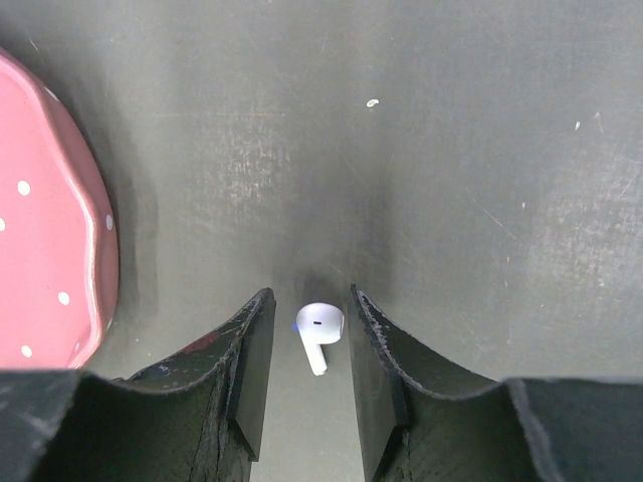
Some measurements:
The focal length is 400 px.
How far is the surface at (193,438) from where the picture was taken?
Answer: 5 cm.
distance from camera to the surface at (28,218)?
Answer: 17 cm.
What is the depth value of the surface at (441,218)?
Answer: 14 cm.
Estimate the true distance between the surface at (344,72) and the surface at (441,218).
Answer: 6 cm.
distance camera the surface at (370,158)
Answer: 14 cm.
